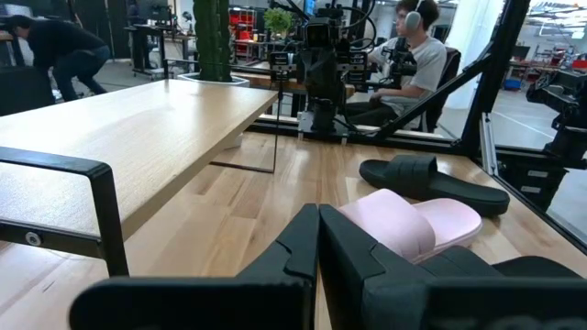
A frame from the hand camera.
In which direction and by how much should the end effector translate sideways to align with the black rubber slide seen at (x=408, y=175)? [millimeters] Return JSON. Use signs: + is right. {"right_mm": 179}
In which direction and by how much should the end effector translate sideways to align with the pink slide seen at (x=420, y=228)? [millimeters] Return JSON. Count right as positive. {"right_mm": 131}
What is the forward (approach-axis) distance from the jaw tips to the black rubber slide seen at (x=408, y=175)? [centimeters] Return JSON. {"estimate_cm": 37.1}
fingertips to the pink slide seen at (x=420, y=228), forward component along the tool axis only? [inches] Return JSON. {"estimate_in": 7.7}
